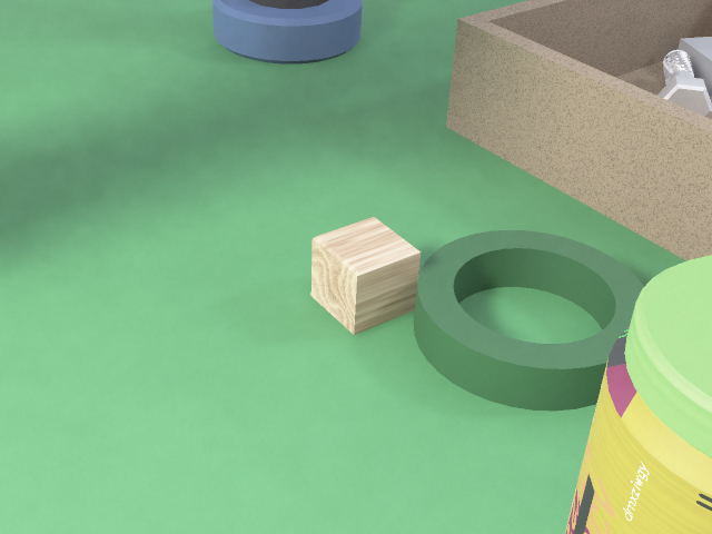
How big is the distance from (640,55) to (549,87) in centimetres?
20.1

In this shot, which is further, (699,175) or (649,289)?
(699,175)

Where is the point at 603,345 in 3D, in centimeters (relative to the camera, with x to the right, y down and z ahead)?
(10.9, 3.4, 42.8)

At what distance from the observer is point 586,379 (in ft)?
1.38

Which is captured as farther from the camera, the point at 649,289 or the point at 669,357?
the point at 649,289

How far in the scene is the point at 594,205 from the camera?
0.57 metres

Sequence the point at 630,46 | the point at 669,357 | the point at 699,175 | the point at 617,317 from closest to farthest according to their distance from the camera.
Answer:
the point at 669,357
the point at 617,317
the point at 699,175
the point at 630,46

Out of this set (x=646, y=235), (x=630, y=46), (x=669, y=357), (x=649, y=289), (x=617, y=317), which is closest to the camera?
(x=669, y=357)

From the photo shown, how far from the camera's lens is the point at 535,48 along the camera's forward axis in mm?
575

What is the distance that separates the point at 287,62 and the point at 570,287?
0.33 metres

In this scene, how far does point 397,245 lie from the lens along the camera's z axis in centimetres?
46.3

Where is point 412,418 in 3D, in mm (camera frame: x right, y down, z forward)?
(24, 65, 420)

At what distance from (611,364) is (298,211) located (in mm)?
329

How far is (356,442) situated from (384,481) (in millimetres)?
24

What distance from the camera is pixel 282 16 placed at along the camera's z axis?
0.71m

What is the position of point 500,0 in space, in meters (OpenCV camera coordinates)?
(0.128, -0.236, 0.865)

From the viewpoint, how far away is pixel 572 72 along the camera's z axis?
0.55m

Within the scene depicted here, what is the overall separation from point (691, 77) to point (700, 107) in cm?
3.5

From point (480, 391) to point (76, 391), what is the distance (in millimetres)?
177

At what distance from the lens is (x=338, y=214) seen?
555 millimetres

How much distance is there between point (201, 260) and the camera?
1.676 ft

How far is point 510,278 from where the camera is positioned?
0.50 metres

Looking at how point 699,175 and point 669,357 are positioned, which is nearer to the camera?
point 669,357
